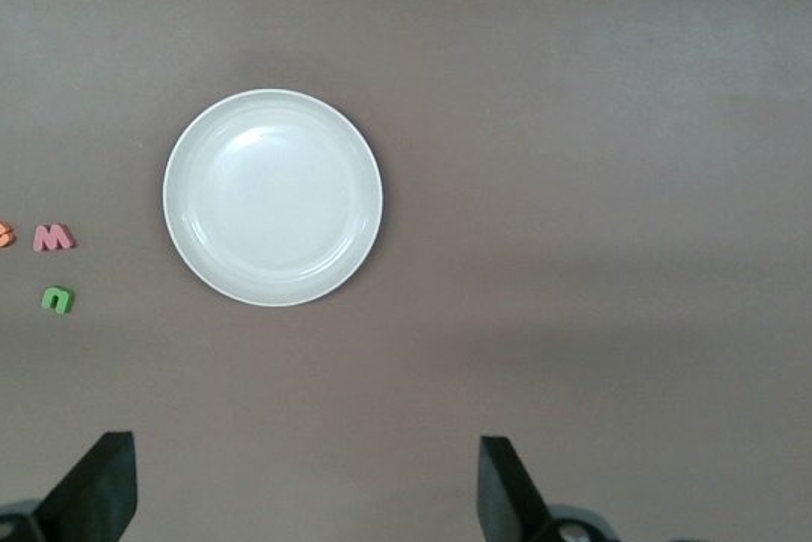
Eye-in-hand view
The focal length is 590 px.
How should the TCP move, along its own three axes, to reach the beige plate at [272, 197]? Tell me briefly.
The beige plate at [272, 197] is 0.059 m to the left, 0.051 m up and 0.395 m forward.

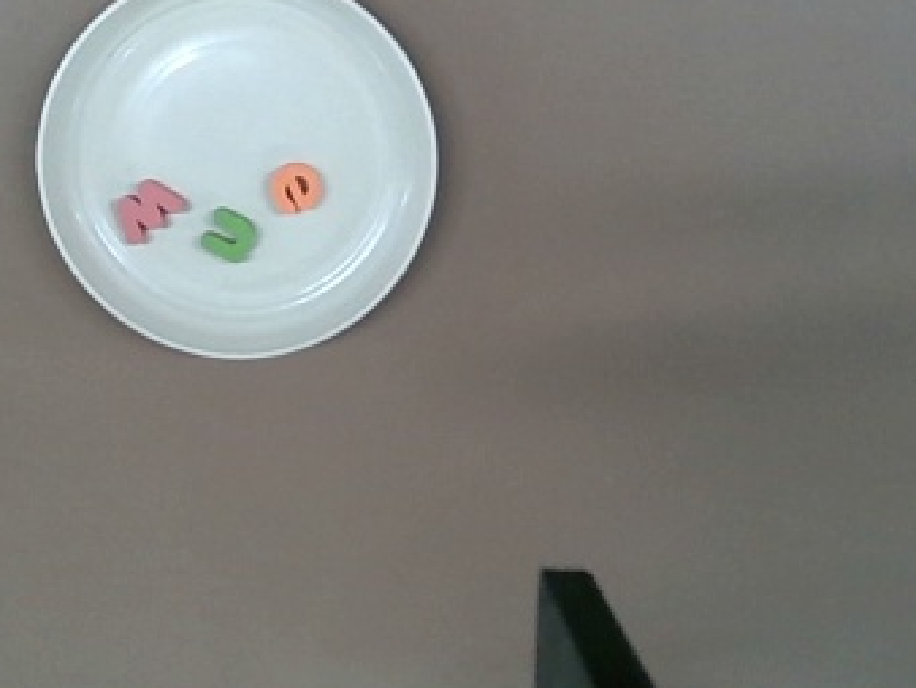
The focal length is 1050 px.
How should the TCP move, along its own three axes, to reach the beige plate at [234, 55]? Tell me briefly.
The beige plate at [234, 55] is 0.023 m to the left, 0.094 m up and 0.379 m forward.

